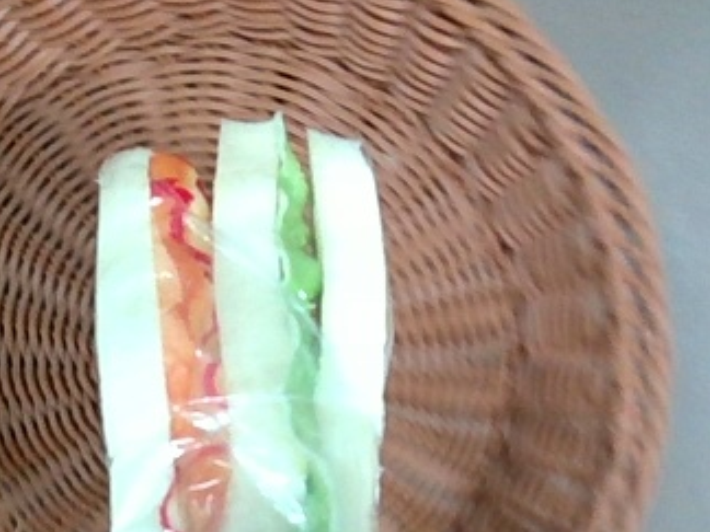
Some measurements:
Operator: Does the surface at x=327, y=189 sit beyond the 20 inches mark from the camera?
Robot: no
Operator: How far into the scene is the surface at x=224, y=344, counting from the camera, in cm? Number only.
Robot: 13.7
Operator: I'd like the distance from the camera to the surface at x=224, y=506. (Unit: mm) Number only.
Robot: 121
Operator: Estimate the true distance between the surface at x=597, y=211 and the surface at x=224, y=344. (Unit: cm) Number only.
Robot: 14.9
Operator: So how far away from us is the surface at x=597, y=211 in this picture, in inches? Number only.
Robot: 9.9
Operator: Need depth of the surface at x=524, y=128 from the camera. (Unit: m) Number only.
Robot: 0.262
